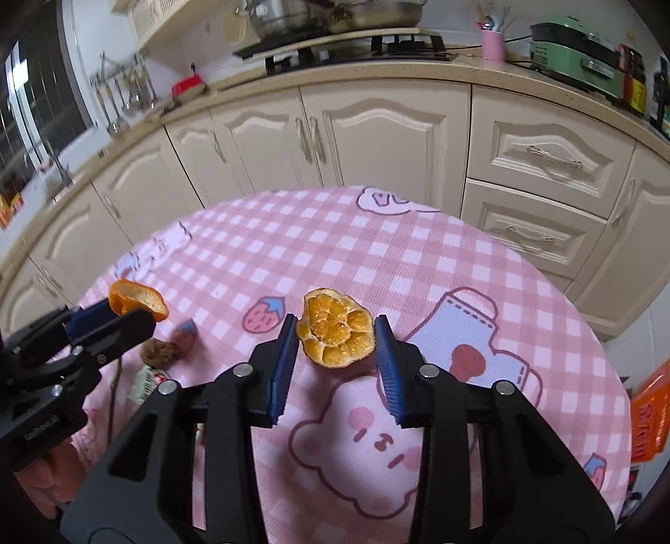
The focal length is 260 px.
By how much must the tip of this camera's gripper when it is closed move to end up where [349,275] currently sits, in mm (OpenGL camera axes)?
(7, 25, -39)

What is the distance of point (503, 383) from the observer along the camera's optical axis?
6.4cm

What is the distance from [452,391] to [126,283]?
0.174 meters

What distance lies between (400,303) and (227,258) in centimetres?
14.2

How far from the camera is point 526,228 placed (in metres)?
0.514

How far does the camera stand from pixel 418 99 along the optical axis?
443mm

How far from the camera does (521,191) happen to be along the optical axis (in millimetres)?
462

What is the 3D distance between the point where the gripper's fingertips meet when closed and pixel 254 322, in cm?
6.0

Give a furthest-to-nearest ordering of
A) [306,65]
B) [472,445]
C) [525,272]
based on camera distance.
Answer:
[306,65]
[525,272]
[472,445]

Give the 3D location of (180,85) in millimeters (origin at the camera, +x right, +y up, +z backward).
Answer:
(-980, 1078, -1121)

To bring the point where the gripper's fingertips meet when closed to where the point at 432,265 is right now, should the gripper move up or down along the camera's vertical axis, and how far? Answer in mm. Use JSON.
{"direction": "up", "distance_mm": 32}

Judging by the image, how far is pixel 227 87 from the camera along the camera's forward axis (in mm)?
705

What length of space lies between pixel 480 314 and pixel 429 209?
0.100 meters

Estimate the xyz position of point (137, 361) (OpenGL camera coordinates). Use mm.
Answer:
(-156, -81, -144)

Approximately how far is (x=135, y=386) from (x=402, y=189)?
65.1 cm

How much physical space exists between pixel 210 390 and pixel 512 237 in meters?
0.699

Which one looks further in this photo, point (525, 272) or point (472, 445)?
point (525, 272)

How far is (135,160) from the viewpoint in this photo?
0.821m

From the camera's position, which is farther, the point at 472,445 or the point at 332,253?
the point at 332,253

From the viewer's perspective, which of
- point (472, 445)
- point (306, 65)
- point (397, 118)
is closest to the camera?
point (472, 445)

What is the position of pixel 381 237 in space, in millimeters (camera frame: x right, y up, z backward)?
(32, 15, -186)

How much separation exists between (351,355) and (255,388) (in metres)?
0.052

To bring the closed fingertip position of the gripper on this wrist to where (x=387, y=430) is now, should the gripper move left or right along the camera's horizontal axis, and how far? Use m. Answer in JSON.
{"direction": "right", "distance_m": 0.022}

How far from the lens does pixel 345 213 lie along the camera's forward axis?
0.213 metres

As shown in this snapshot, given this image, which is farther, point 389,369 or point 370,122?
point 370,122

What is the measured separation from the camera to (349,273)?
17.0cm

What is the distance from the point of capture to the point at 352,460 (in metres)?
0.093
